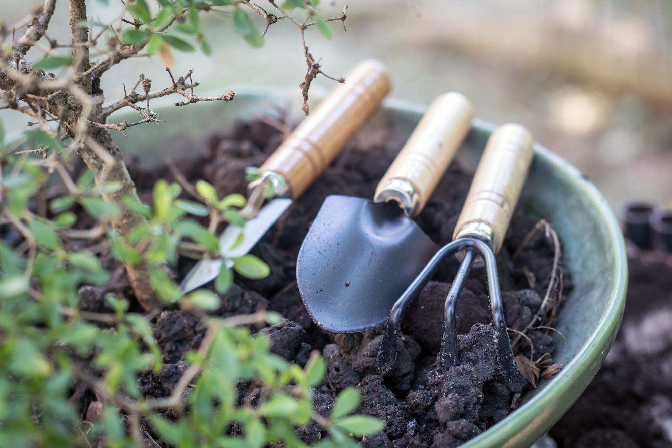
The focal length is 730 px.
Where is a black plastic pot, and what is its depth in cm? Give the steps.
Location: (637, 222)
Edge pixels: (634, 202), (641, 248)
Size in the image = sqrt((641 - 634)^2 + (248 - 202)^2) = 47 px
Physical size: about 4.0 cm
Distance from the camera = focal length * physical size / size in the image = 730 * 4.0 / 47 = 62.1 cm
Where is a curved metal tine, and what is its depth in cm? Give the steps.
Location: (498, 317)
Edge pixels: (484, 243), (512, 385)
Size in the image = sqrt((512 - 484)^2 + (385 - 243)^2) = 145 px
Physical size: about 6.0 cm
Distance from the camera = focal length * physical size / size in the image = 730 * 6.0 / 145 = 30.2 cm
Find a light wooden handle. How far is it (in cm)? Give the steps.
Location: (329, 126)
Edge pixels: (285, 179), (384, 66)
Size in the image = sqrt((384 - 285)^2 + (179 - 66)^2) = 150 px
Physical size: about 8.4 cm
Distance from the camera = focal length * physical size / size in the image = 730 * 8.4 / 150 = 40.9 cm
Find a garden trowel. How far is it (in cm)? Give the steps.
Location: (379, 229)
Edge pixels: (318, 324), (463, 96)
Size in the image = sqrt((463 - 318)^2 + (324 - 96)^2) = 270 px
Physical size: about 13.3 cm
Distance from the camera = focal length * physical size / size in the image = 730 * 13.3 / 270 = 36.0 cm
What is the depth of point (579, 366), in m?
0.27
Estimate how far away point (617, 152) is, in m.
0.79
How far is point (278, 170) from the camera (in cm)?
38.5
